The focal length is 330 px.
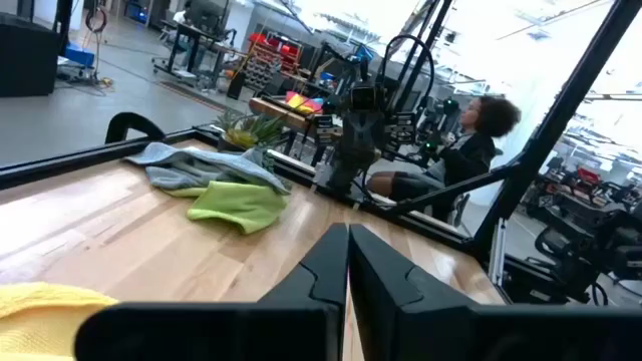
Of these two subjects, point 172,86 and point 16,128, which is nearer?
point 16,128

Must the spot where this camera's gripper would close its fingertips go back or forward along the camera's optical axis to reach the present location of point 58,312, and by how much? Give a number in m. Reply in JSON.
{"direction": "forward", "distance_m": 0.123}

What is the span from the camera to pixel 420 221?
810mm

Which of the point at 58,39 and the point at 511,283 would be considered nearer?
the point at 511,283

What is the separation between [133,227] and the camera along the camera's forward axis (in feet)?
1.291

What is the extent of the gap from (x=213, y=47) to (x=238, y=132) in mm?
4958

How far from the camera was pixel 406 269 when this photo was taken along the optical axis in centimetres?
7.3

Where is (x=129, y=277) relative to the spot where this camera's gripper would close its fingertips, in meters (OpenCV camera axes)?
(-0.203, 0.075, 0.212)

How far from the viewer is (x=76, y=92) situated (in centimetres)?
330.9

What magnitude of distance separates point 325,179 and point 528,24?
16.636 ft

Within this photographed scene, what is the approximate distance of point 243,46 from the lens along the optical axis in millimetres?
4947

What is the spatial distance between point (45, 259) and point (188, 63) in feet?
18.597

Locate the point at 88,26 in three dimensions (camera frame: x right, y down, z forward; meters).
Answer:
(-2.862, -1.914, 3.925)

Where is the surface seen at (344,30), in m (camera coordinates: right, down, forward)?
(0.319, -2.263, 4.800)

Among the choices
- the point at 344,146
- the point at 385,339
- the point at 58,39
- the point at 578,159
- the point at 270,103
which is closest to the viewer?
the point at 385,339

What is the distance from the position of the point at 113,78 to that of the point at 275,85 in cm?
213.8

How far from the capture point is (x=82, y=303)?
241mm

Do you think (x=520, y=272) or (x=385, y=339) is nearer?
(x=385, y=339)

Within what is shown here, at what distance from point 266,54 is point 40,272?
505.2 cm

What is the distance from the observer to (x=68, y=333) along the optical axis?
0.228 meters

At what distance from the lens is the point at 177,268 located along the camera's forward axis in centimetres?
35.9

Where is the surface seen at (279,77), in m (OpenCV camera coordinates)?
(-0.660, -1.593, 4.903)

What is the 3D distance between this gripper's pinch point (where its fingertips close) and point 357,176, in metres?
0.697

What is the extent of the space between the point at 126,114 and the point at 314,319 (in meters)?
0.705

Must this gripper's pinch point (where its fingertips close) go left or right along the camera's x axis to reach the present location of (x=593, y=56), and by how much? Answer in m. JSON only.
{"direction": "right", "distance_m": 0.518}

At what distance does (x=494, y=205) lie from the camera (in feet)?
2.431

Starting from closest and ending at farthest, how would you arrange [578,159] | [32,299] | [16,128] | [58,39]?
1. [32,299]
2. [16,128]
3. [58,39]
4. [578,159]
